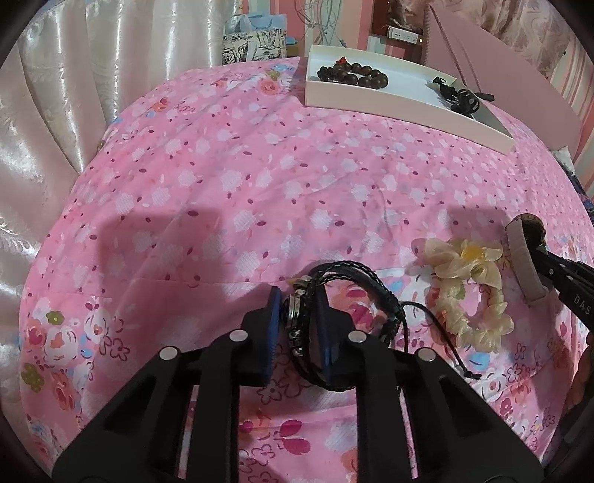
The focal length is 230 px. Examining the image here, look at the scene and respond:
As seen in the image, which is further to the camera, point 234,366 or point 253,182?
point 253,182

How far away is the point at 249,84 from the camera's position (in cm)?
23.4

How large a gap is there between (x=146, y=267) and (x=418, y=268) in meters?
0.166

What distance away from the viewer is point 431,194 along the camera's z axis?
0.567 ft

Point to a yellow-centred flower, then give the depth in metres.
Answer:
[471, 293], 0.125 metres

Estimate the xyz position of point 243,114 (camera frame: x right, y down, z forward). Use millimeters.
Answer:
(-58, -132, 220)

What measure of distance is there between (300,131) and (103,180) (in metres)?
0.210

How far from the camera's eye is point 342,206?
0.161m

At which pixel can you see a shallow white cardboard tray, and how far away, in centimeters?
[371,98], 22.1 centimeters

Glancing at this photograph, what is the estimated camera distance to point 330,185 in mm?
172

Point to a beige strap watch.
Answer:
(523, 256)

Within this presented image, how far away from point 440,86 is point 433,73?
0.063m

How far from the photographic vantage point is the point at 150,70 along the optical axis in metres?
0.298

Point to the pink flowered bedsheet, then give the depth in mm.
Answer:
[230,178], 147 mm

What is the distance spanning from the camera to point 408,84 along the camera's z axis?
1.040ft

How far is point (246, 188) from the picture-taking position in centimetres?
15.9

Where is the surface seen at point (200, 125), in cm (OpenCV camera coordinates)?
(-8.9, -10.3, 18.2)

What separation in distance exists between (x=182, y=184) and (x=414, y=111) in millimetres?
265

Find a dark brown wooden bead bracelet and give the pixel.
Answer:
[352,76]

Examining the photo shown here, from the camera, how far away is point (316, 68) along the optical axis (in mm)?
322

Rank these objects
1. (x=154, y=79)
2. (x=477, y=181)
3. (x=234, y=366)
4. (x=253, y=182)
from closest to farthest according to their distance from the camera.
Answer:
1. (x=234, y=366)
2. (x=253, y=182)
3. (x=477, y=181)
4. (x=154, y=79)

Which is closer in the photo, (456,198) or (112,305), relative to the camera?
(112,305)

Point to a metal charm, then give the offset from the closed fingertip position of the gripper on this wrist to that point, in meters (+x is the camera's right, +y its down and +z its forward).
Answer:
[296,308], offset (0.000, 0.001, -0.021)
